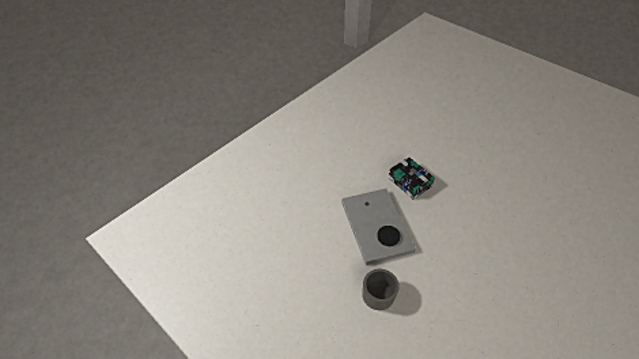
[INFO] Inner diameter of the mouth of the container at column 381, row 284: 2.0 inches
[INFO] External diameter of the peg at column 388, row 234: 1.7 inches
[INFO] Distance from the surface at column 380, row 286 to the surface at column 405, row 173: 9.9 inches
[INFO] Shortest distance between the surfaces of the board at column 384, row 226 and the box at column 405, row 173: 1.2 inches
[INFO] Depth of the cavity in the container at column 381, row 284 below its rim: 1.3 inches
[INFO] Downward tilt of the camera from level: 49°
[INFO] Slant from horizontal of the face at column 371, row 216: 0°
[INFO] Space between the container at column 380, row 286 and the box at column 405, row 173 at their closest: 7.7 inches
